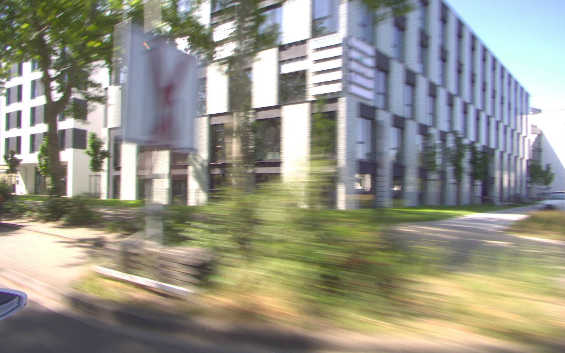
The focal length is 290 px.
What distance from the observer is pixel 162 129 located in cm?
427

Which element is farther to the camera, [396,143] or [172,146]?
[396,143]

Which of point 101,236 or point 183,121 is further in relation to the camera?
point 101,236

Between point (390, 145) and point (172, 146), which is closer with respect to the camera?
point (172, 146)

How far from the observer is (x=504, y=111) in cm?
4038

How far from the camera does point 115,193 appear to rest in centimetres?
2697

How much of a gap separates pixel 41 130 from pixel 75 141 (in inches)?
280

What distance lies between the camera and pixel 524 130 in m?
48.5

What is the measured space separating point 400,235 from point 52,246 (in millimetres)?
8504

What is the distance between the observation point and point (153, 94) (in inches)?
165

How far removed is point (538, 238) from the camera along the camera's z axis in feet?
26.4

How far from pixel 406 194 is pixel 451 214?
723 centimetres

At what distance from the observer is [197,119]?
15.6 ft

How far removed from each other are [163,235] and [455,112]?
98.7 ft

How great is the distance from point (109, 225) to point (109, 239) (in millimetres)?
1935

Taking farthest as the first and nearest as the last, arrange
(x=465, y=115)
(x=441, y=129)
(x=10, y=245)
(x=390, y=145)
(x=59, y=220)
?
1. (x=465, y=115)
2. (x=441, y=129)
3. (x=390, y=145)
4. (x=59, y=220)
5. (x=10, y=245)

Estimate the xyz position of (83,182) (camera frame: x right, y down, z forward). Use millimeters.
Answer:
(-21300, 103, 30835)

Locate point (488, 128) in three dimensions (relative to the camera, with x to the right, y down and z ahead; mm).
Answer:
(25798, -6501, 36319)

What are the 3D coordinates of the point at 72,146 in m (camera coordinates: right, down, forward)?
(-21.93, -3.57, 30.14)

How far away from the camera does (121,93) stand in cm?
385

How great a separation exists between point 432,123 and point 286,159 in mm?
15664

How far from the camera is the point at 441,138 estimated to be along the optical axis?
26.2m

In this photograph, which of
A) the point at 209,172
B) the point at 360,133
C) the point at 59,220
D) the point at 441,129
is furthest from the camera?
the point at 441,129
